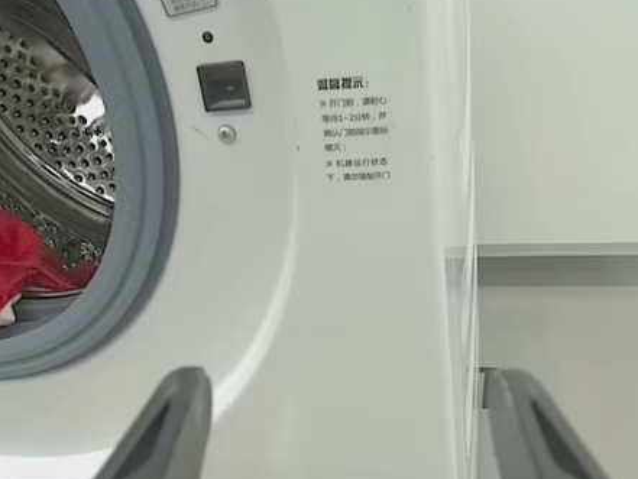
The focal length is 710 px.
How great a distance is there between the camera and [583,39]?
2.651ft

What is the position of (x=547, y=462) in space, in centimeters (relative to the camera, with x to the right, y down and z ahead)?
(2.7, 2.7, 8.3)

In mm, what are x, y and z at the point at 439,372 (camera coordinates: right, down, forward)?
(58, 64, 340)

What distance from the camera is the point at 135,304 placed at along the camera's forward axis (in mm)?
376

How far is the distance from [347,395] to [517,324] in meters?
0.592

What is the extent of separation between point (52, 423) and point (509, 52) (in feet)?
2.098

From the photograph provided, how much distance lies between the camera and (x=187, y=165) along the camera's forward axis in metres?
0.333

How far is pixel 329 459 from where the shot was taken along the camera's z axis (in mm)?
379

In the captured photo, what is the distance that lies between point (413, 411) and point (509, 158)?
0.599 metres

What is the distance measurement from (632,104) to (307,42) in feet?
2.171

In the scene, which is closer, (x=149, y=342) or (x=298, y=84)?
(x=298, y=84)

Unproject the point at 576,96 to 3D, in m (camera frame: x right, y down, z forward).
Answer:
(0.295, -0.163, 0.838)

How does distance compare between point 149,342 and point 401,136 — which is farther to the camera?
point 149,342

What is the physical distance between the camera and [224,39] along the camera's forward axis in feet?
0.997

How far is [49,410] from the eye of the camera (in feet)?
1.392

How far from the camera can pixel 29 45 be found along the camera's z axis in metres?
0.677

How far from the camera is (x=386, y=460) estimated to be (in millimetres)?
373

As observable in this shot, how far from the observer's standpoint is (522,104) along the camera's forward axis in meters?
0.856

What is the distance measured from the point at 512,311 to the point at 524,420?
87.1 centimetres

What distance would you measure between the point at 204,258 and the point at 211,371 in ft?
0.222
